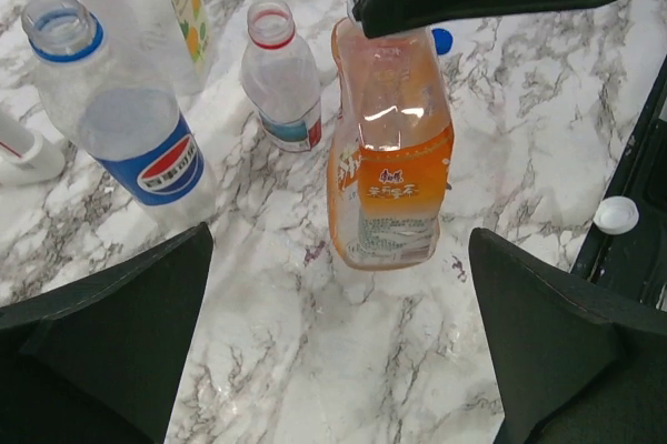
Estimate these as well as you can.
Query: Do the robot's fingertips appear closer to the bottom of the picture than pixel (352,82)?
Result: yes
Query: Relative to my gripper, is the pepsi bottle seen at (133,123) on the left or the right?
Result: left
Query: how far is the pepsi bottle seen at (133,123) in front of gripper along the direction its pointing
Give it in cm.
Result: 10 cm
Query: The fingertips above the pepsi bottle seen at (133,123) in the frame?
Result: no
